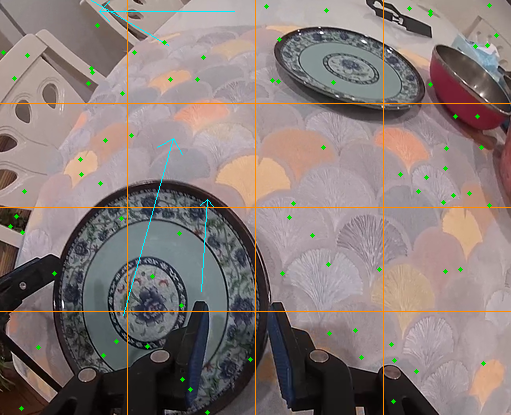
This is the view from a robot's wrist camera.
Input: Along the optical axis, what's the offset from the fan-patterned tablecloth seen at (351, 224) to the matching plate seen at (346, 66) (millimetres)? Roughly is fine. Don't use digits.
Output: seventy-two millimetres
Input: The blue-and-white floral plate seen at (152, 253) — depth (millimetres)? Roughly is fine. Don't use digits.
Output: one hundred sixty-one millimetres
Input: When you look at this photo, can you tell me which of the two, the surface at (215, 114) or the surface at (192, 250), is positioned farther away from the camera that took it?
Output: the surface at (215, 114)
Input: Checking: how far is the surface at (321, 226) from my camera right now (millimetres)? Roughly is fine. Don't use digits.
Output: one hundred sixty-nine millimetres
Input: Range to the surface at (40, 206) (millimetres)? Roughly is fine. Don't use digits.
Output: two hundred four millimetres
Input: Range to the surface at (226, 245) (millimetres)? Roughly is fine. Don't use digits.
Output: one hundred fifty-two millimetres
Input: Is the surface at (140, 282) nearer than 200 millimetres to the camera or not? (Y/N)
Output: Y
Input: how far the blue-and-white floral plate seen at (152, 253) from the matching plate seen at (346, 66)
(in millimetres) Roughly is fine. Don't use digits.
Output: two hundred eighty-one millimetres
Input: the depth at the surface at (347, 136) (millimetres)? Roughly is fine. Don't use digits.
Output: one hundred ninety-nine millimetres
